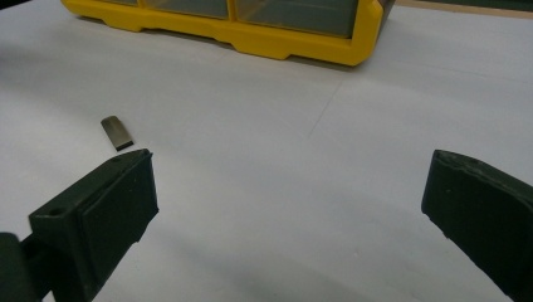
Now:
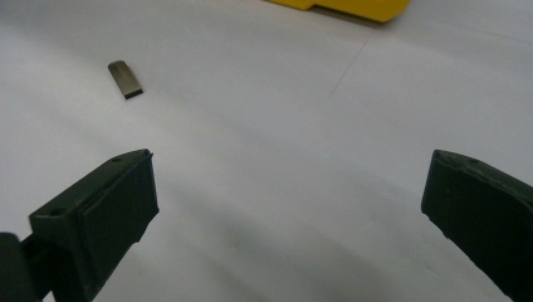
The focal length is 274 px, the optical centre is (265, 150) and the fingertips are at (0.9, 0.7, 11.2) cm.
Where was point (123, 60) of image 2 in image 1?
[116, 115]
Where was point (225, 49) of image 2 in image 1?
[211, 99]
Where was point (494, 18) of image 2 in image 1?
[454, 57]
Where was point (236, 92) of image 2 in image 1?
[222, 138]
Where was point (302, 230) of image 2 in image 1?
[288, 267]
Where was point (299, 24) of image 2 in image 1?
[278, 72]
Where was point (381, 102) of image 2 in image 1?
[358, 138]
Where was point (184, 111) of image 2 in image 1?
[172, 159]
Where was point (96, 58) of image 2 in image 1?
[89, 115]
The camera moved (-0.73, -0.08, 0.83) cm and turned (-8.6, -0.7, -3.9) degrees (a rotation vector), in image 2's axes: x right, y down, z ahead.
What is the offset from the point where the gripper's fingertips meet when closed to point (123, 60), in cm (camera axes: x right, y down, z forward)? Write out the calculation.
Same point in image 1: (116, 115)
Lens distortion: small
Corrected for the turn = (116, 115) rotated by (8.6, 0.7, 3.9) degrees = (120, 62)
Parallax in x = 120 − 123 = -3 px, too small to triangulate
Depth ≈ 19.7 cm
Right of the camera = (x − centre x) × depth / focal length = (123 − 265) × 19.7 / 274 = -10.2 cm
Down from the camera = (y − centre y) × depth / focal length = (60 − 150) × 19.7 / 274 = -6.5 cm
From the fingertips = (right, down, depth) − fingertips = (-10.2, -6.5, 19.7) − (0.9, 0.7, 11.2) = (-11.1, -7.2, 8.5) cm
Between the fingers? no
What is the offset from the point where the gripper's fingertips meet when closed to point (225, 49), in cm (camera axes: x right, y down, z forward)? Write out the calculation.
Same point in image 1: (211, 99)
Lens distortion: small
Corrected for the turn = (211, 99) rotated by (8.6, 0.7, 3.9) degrees = (217, 51)
Parallax in x = 217 − 225 = -8 px, too small to triangulate
Depth ≈ 20.5 cm
Right of the camera = (x − centre x) × depth / focal length = (225 − 265) × 20.5 / 274 = -3.0 cm
Down from the camera = (y − centre y) × depth / focal length = (49 − 150) × 20.5 / 274 = -7.6 cm
From the fingertips = (right, down, depth) − fingertips = (-3.0, -7.6, 20.5) − (0.9, 0.7, 11.2) = (-3.9, -8.3, 9.3) cm
Between the fingers? no
